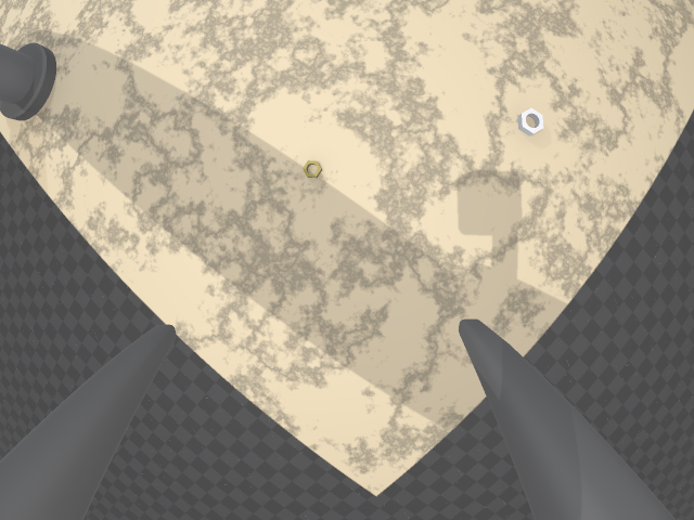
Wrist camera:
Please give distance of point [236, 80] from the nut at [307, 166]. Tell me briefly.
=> I'd say 0.102 m.
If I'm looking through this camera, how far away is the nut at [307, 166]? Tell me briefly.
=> I'd say 0.309 m.
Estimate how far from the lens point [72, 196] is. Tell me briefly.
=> That's 0.332 m.
